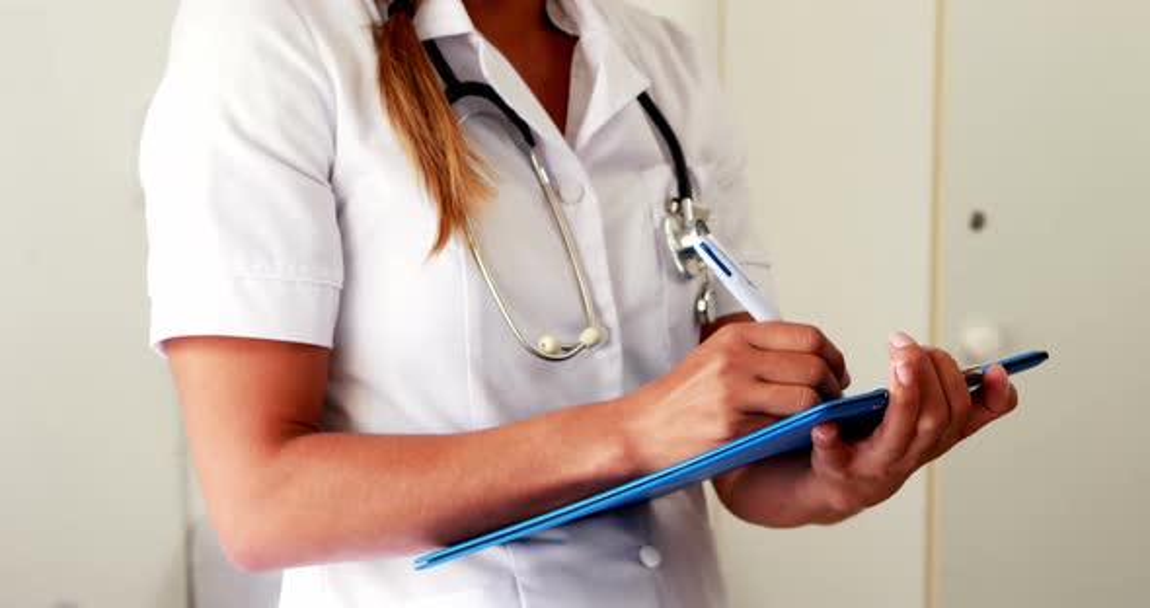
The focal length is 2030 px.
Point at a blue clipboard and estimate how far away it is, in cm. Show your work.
Location: (714, 462)
Endpoints: (416, 568), (1041, 351)
Span in the image = sqrt((1041 - 416)**2 + (568 - 351)**2) = 662 px
Physical span ~ 30.1 cm
Depth = focal length * physical span / span in the image = 2030 * 30.1 / 662 = 92.3 cm
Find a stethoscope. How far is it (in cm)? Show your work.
Location: (673, 225)
Endpoints: (388, 10), (708, 322)
Span in the image = sqrt((708 - 388)**2 + (322 - 10)**2) = 447 px
Physical span ~ 25.4 cm
Depth = focal length * physical span / span in the image = 2030 * 25.4 / 447 = 115.4 cm
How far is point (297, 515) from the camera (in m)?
0.99
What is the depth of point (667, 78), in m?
1.27
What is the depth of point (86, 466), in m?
1.54
